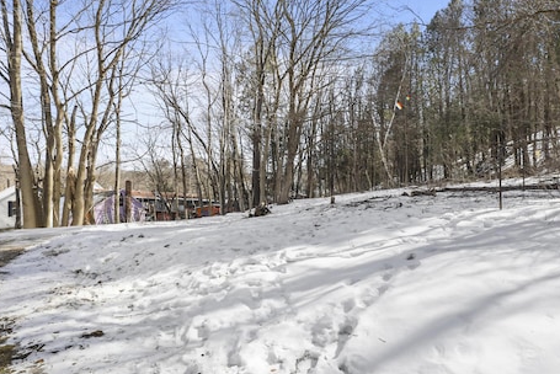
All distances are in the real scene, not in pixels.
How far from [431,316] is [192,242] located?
4.26 metres

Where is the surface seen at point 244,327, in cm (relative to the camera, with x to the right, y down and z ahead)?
(-27, 109, 285)

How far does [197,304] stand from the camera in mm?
3491

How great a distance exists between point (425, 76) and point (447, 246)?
2210 centimetres

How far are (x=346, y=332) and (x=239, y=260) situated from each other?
2318 mm

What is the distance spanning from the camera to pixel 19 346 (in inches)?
116

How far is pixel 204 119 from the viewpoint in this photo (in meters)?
20.6

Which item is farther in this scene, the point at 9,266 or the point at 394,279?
the point at 9,266

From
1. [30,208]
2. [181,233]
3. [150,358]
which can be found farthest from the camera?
[30,208]

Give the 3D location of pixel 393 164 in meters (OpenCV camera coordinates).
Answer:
(8.07, -1.60, 25.77)

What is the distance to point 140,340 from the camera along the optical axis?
9.73 ft

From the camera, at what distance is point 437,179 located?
169 inches

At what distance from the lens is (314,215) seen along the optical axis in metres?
7.14

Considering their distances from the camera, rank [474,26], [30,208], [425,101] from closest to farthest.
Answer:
[474,26] < [30,208] < [425,101]

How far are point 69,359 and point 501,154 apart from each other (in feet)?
13.8

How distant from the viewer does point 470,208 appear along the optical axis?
5.75 meters

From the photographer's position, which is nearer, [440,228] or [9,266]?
[440,228]

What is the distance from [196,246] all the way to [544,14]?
525cm

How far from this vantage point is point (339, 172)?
1124 inches

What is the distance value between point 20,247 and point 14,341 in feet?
15.0

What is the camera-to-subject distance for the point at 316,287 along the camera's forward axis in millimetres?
3274

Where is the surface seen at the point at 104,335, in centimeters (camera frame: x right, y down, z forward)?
(-144, 122, 308)

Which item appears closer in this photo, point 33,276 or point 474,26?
point 474,26
